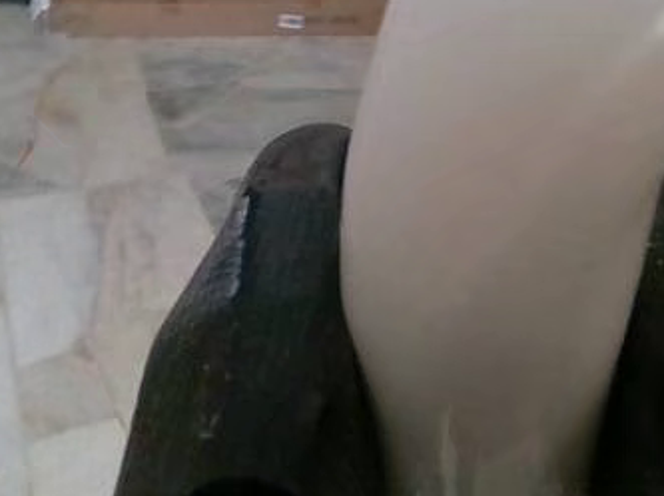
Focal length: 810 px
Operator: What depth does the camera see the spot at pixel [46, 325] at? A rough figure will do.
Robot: about 105 centimetres
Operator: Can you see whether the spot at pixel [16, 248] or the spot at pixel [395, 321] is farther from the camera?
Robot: the spot at pixel [16, 248]
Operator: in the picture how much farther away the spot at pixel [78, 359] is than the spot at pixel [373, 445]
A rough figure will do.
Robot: about 95 centimetres
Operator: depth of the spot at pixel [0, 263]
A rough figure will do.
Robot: about 113 centimetres
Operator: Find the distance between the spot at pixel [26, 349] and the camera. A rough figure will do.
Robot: about 102 centimetres
